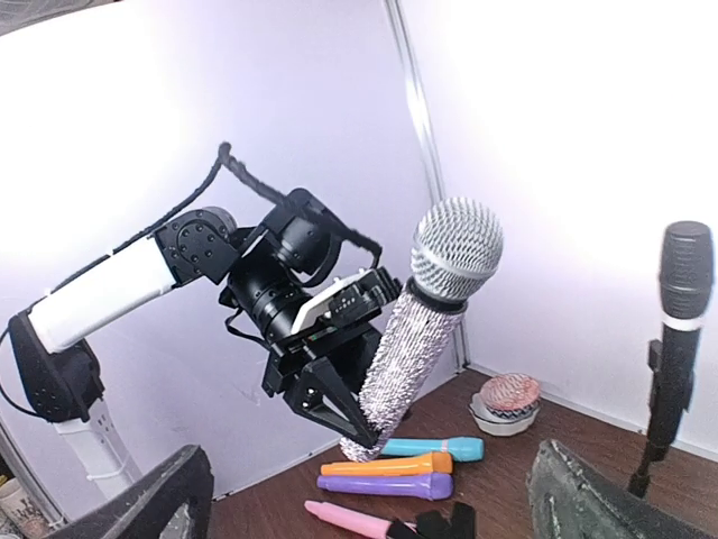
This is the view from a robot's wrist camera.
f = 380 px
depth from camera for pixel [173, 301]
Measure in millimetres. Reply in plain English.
I'd estimate 596 millimetres.
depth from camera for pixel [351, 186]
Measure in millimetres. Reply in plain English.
I'd estimate 747 millimetres.
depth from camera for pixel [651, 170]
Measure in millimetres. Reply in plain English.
I'd estimate 441 millimetres.
